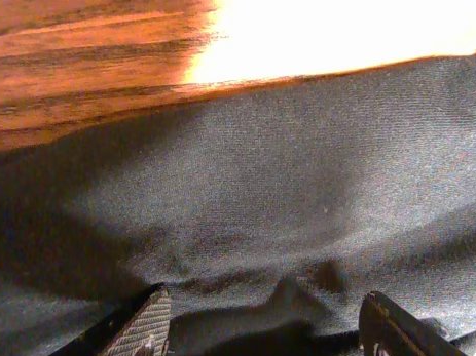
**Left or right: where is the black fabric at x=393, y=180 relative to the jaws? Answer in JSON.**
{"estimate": "right"}

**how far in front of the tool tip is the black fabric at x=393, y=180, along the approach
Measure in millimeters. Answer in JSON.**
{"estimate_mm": 25}

